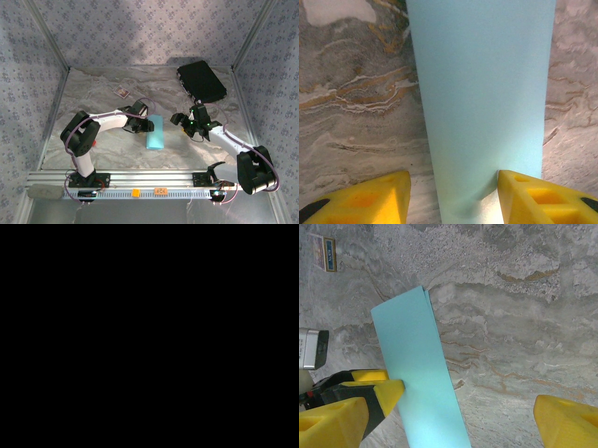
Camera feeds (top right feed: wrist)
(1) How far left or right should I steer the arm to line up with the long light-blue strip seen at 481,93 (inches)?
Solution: right: 0.5 inches
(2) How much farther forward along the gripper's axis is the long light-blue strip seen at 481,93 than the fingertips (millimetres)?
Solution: about 17 millimetres
